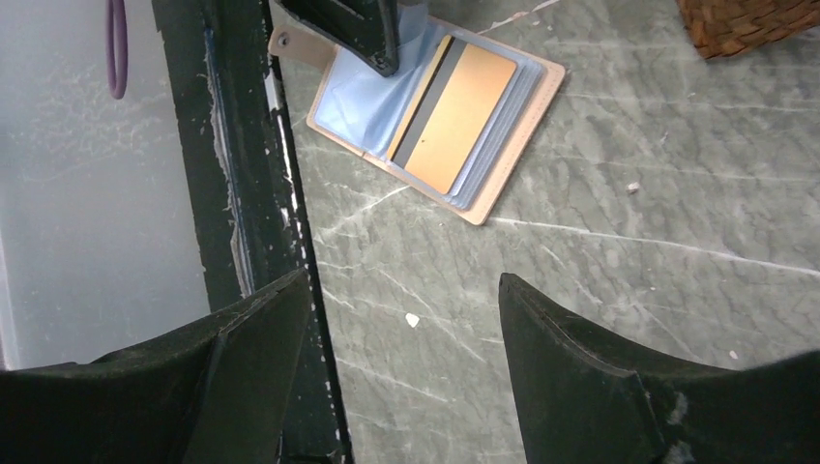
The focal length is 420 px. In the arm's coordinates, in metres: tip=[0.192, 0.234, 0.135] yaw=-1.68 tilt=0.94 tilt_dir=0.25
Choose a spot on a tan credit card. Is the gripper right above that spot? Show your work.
Tan credit card: at (465, 79)
Going straight down, the gripper lands at: (498, 257)
Gap right in the picture ≈ -0.019 m
Gap up in the picture ≈ 0.113 m
Picture right, in the arm's axes = (cos(yaw), sin(yaw)) = (cos(-1.68), sin(-1.68)) = (-0.109, -0.994)
Picture up, in the arm's axes = (-sin(yaw), cos(yaw)) = (0.994, -0.109)
Move = gap right × picture right + gap up × picture up = -0.019 × (-0.109, -0.994) + 0.113 × (0.994, -0.109) = (0.114, 0.007) m
New position = tip + move = (0.192, 0.234) + (0.114, 0.007) = (0.306, 0.241) m
Length of the move = √(0.114² + 0.007²) = 0.114 m
Lined up (within 0.02 m)? 0.114 ≥ 0.02, so no
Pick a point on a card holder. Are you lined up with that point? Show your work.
Card holder: at (383, 115)
Going straight down, the gripper lands at: (498, 257)
Gap right in the picture ≈ -0.078 m
Gap up in the picture ≈ 0.095 m
Picture right, in the arm's axes = (cos(yaw), sin(yaw)) = (cos(-1.68), sin(-1.68)) = (-0.109, -0.994)
Picture up, in the arm's axes = (-sin(yaw), cos(yaw)) = (0.994, -0.109)
Move = gap right × picture right + gap up × picture up = -0.078 × (-0.109, -0.994) + 0.095 × (0.994, -0.109) = (0.103, 0.067) m
New position = tip + move = (0.192, 0.234) + (0.103, 0.067) = (0.295, 0.301) m
Length of the move = √(0.103² + 0.067²) = 0.123 m
Lined up (within 0.02 m)? 0.123 ≥ 0.02, so no
